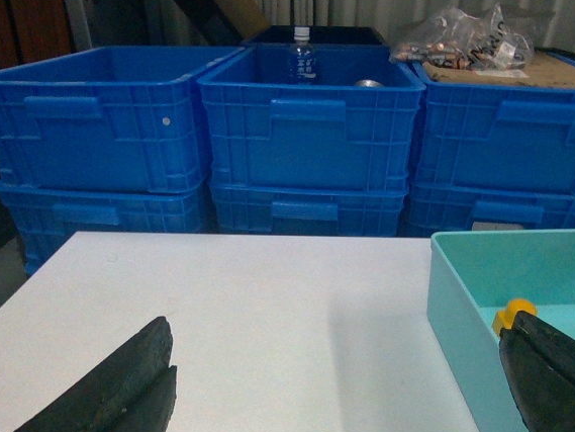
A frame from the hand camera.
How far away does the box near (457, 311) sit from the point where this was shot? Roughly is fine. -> 356 mm
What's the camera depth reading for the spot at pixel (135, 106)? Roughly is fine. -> 554 mm
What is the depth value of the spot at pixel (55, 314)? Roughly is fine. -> 477 mm
